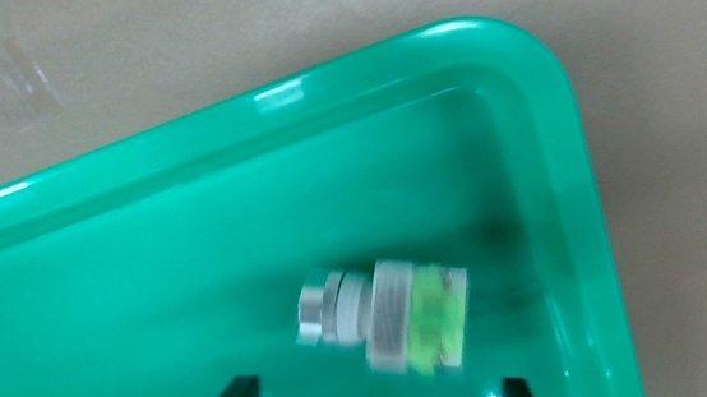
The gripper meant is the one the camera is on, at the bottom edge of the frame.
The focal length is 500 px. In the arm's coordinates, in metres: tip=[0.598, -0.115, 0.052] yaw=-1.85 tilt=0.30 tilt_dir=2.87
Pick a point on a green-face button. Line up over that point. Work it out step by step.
Green-face button: at (389, 315)
Spot straight below the gripper: (384, 353)
Gap right in the image ≈ 0.003 m
Gap up in the image ≈ 0.012 m
Image right, in the arm's axes = (cos(yaw), sin(yaw)) = (cos(-1.85), sin(-1.85)) = (-0.276, -0.961)
Image up, in the arm's axes = (-sin(yaw), cos(yaw)) = (0.961, -0.276)
Move = gap right · image right + gap up · image up = 0.003 · (-0.276, -0.961) + 0.012 · (0.961, -0.276) = (0.011, -0.006) m
Target = tip + move = (0.598, -0.115) + (0.011, -0.006) = (0.609, -0.121) m
Distance to move = √(0.011² + (-0.006)²) = 0.013 m
Lined up before moving (within 0.02 m)? 0.013 < 0.02, so yes
